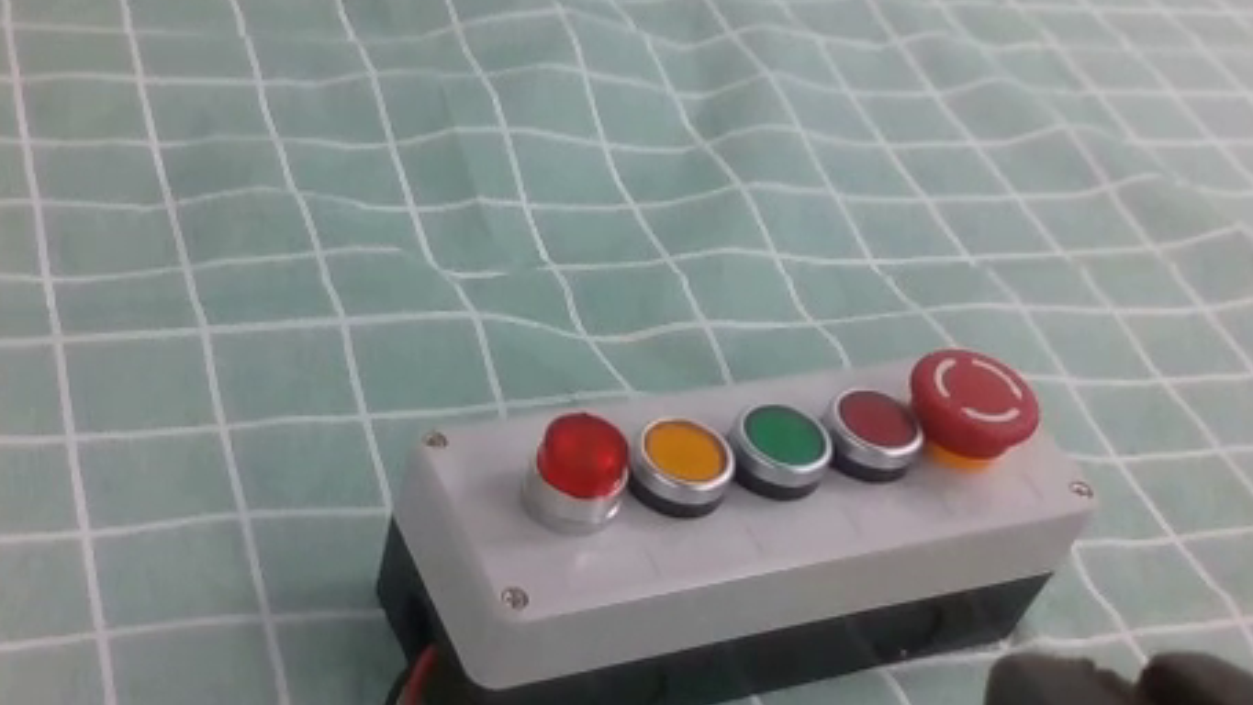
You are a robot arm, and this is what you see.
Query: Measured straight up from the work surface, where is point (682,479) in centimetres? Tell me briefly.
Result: It's 7.6 cm up.
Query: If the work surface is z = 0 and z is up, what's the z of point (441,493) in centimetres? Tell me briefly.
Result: It's 6.4 cm up.
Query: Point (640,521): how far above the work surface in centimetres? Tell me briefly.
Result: Its height is 6.5 cm.
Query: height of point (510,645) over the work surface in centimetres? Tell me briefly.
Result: Its height is 5.3 cm.
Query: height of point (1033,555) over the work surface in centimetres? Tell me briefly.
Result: Its height is 4.4 cm.
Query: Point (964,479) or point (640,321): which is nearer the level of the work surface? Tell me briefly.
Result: It's point (640,321).
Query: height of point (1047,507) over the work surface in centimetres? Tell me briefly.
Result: It's 6.1 cm up.
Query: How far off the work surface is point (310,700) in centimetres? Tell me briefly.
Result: Its height is 0.0 cm.
